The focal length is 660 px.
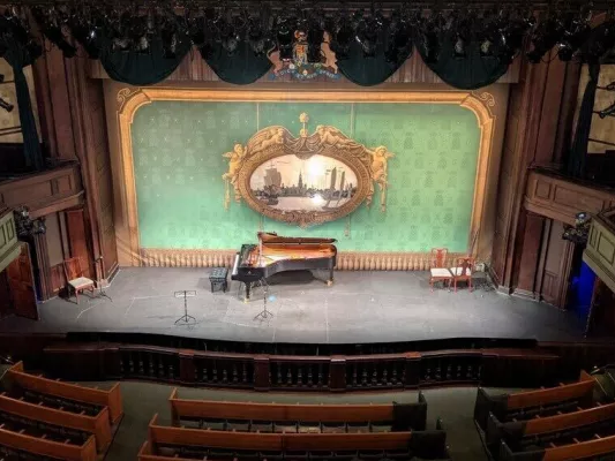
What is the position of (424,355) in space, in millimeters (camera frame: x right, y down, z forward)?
(1647, 1770, 9336)

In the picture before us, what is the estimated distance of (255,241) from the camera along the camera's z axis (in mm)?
12902

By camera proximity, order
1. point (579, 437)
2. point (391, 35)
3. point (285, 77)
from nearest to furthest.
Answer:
point (579, 437) → point (391, 35) → point (285, 77)

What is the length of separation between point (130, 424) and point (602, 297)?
23.9ft

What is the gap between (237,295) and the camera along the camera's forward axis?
461 inches

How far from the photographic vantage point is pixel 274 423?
800 cm

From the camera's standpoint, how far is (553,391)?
26.9 feet

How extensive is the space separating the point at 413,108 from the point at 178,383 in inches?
247

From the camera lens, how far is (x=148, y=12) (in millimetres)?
9904

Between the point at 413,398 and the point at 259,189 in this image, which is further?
the point at 259,189

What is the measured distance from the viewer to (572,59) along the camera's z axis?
10.2 m

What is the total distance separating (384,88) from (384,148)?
112cm

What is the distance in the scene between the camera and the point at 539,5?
9.32m

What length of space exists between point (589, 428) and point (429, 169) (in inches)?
225

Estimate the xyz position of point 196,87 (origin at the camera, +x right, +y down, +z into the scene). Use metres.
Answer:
(-1.96, -2.54, 11.66)

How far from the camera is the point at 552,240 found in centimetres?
1135

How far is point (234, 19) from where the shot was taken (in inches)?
393

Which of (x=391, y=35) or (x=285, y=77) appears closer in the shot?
(x=391, y=35)

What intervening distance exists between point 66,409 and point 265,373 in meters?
2.66

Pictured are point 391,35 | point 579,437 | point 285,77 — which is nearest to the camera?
point 579,437

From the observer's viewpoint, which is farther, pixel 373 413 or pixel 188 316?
pixel 188 316

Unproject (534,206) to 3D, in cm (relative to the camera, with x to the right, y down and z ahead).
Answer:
(380, -40, 1104)

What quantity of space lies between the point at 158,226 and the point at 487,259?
21.2ft
